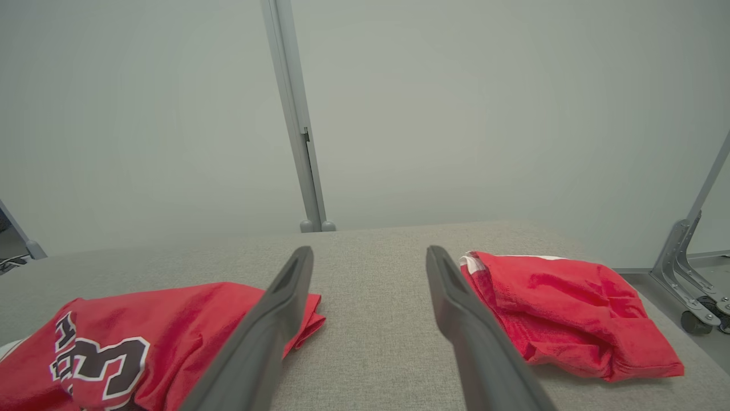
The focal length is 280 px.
Between the point at (370, 223) and the point at (406, 23), the lens is nearest to the point at (406, 23).
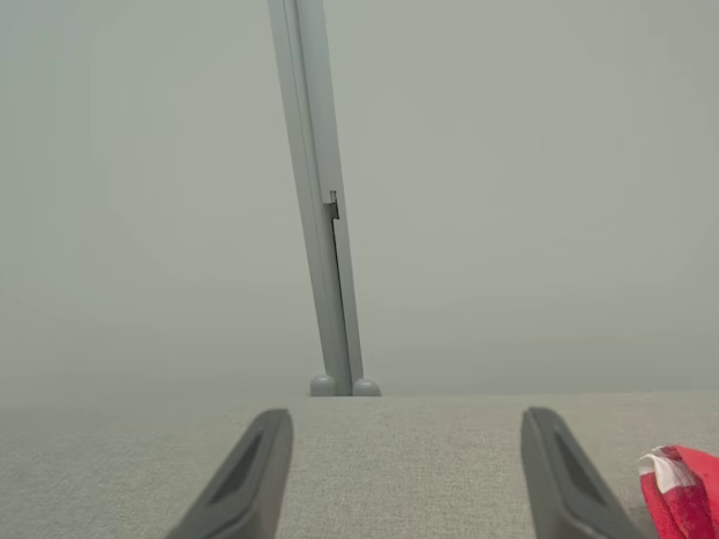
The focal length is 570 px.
Between the point at (466, 140) and the point at (77, 312), the lens is nearest to the point at (466, 140).
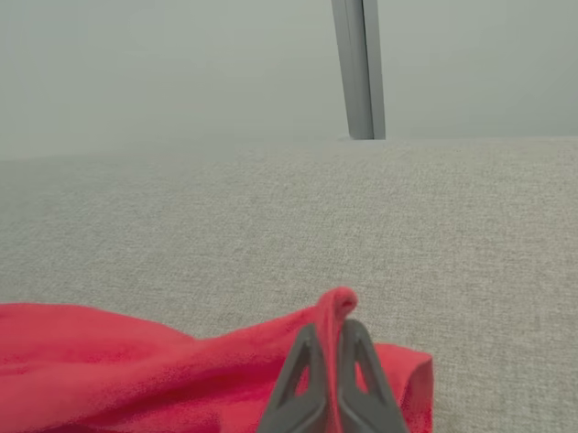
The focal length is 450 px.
Between the point at (417, 160) and the point at (460, 428), the lens is nearest to the point at (460, 428).
